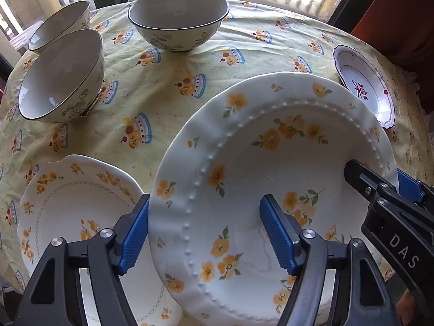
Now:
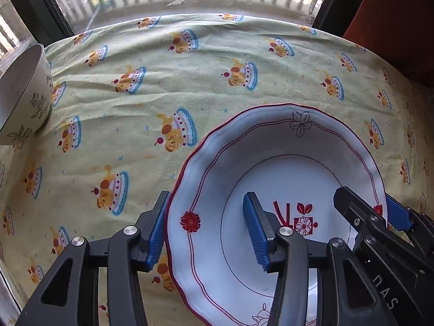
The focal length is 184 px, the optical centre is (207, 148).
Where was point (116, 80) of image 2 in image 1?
[254, 33]
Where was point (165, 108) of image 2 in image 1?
[292, 54]
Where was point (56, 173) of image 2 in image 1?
[227, 77]
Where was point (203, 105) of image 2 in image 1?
[307, 57]
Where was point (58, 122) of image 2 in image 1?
[213, 47]
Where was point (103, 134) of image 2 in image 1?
[262, 59]
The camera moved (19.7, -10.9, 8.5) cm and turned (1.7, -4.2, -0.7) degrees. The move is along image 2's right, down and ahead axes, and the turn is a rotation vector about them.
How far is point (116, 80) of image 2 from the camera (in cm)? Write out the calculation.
Match in image 1: (254, 33)
Lens distortion: too large to triangulate
Depth ~ 17.1 cm
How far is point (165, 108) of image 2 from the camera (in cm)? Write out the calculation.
Match in image 1: (292, 54)
Lens distortion: too large to triangulate
Depth ~ 16.0 cm
